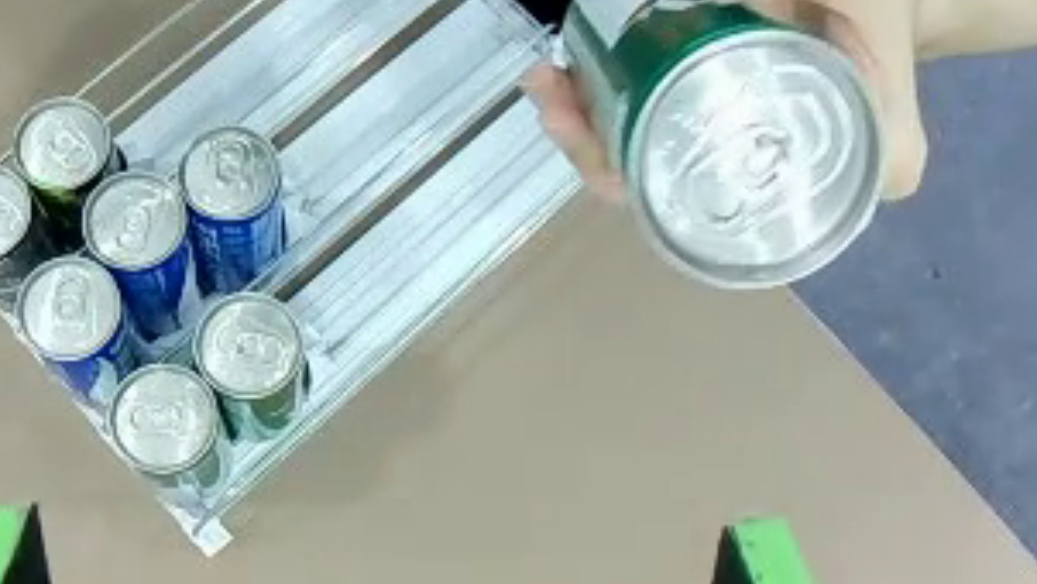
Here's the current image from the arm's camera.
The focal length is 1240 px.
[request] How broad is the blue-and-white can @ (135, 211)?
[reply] 0.043 m
